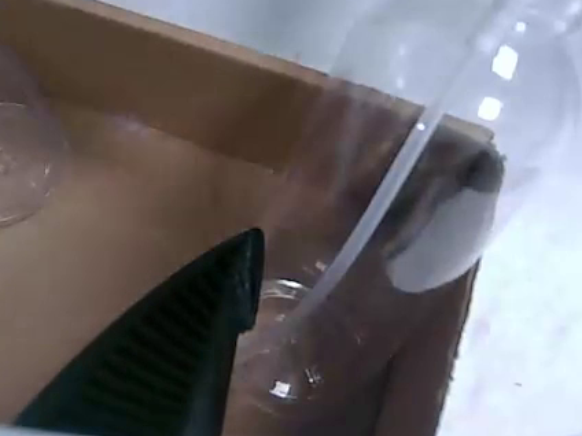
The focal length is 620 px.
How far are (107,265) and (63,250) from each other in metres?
0.01

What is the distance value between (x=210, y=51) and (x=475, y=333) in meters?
0.11

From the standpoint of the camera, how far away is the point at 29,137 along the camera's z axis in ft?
0.63

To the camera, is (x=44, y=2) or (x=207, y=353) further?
(x=44, y=2)

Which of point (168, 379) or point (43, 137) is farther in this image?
point (43, 137)

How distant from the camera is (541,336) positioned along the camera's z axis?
17.7cm

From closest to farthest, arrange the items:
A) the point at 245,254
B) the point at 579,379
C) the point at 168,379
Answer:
the point at 168,379, the point at 245,254, the point at 579,379

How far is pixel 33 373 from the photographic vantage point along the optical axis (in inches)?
6.80

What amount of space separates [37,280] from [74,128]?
0.162 ft

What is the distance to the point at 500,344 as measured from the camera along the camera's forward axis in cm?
17.6

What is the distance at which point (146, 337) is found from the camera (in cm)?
10.4

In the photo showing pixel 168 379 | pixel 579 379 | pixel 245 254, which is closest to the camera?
pixel 168 379

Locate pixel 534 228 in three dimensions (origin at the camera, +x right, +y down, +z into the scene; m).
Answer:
(0.075, 0.003, 0.189)

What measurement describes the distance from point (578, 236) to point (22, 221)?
6.63 inches

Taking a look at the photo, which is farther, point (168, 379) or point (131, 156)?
point (131, 156)

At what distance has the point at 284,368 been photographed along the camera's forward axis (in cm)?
17.1

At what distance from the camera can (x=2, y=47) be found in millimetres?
176

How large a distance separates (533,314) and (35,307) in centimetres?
14.2

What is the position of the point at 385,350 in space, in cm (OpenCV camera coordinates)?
(2.5, 3.5, 16.4)

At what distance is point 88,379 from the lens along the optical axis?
94 mm

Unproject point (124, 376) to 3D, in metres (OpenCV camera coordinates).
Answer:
(-0.025, 0.024, 0.095)

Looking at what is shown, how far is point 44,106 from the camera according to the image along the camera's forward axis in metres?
0.20

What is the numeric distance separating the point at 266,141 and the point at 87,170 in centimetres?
5.9
